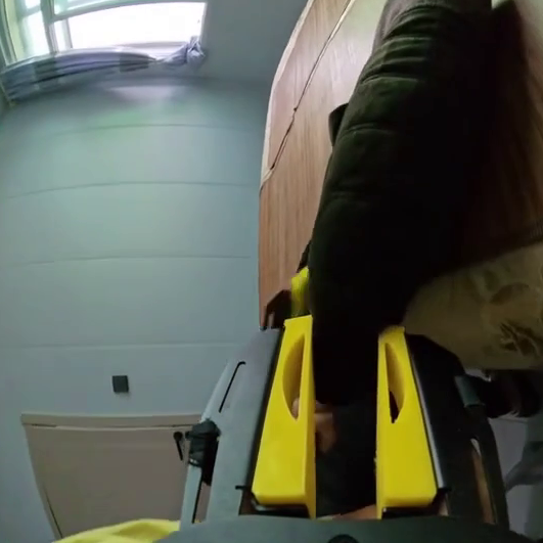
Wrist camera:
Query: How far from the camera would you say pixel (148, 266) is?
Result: About 1.81 m.
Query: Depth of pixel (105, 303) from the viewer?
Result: Its depth is about 1.71 m.
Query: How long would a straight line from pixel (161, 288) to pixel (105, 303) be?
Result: I get 0.37 m.
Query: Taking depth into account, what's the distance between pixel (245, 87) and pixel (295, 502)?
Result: ~2.79 m
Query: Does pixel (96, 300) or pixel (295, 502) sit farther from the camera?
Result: Pixel (96, 300) lies farther out.
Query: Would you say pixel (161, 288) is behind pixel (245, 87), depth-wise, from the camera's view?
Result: No
